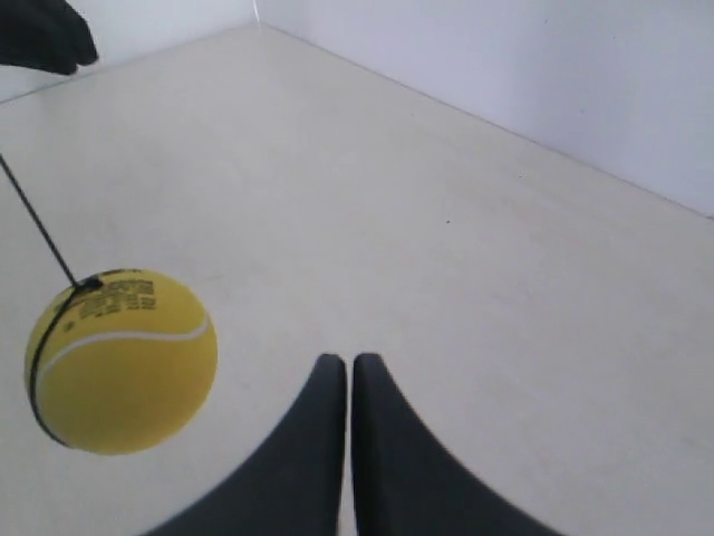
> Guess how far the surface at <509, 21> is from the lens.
Estimated at 0.484 m.
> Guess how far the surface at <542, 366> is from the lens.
Estimated at 0.320 m.
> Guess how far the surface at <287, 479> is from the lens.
Estimated at 0.071 m.
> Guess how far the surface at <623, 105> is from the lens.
Estimated at 0.423 m.
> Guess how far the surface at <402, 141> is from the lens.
Estimated at 0.563 m.
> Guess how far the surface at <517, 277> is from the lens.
Estimated at 0.382 m.
